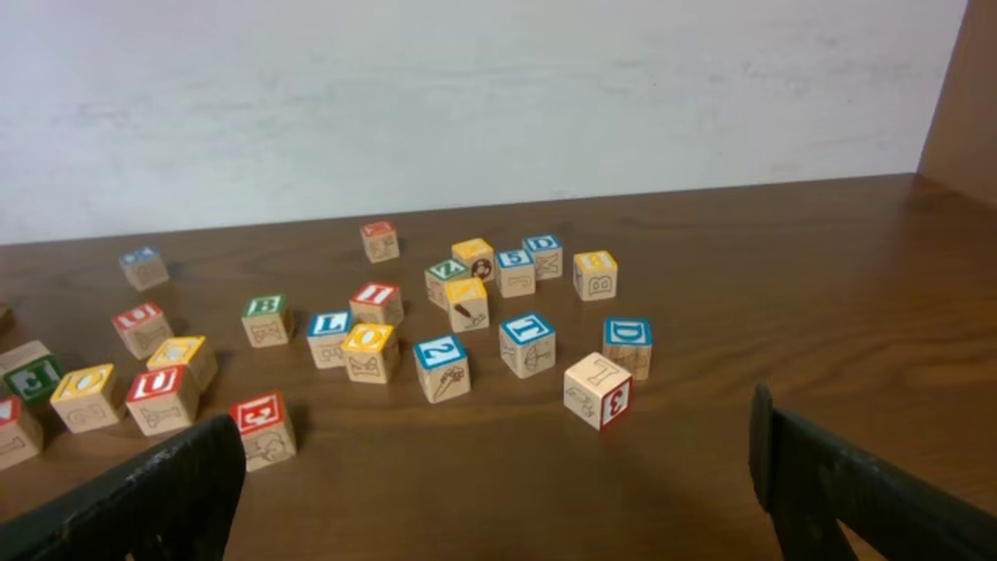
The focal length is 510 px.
forward gap from the gripper tips along the approach axis to the blue-faced cube seen at column 527, row 342 ... 0.22 m
the blue-faced cube seen at column 527, row 342 offset left or right of the jaws ... 0.02 m to the right
